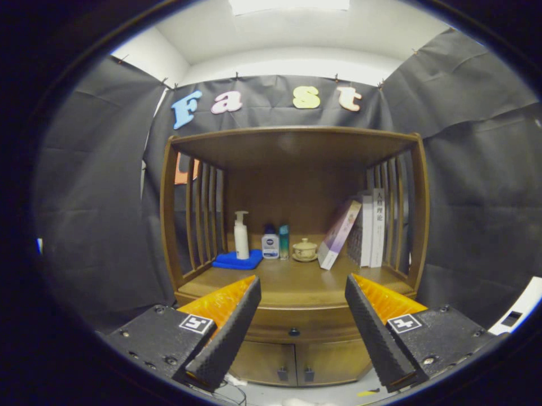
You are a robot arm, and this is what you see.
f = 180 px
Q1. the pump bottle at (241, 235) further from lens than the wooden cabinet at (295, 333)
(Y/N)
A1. Y

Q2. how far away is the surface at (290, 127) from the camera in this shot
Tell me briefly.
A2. Roughly 316 millimeters.

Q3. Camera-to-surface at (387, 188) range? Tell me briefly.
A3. Roughly 440 millimeters.

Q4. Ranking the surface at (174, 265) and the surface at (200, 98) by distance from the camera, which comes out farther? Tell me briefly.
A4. I'd go with the surface at (200, 98).

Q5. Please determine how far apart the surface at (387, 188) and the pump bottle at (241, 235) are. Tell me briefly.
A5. Roughly 485 millimeters.

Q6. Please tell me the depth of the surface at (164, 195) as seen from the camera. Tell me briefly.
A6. Roughly 349 millimeters from the viewpoint.

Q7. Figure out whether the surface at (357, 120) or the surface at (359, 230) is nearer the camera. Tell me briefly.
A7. The surface at (359, 230) is in front.

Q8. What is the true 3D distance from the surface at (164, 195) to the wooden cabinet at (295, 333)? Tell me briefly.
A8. Approximately 444 millimeters.

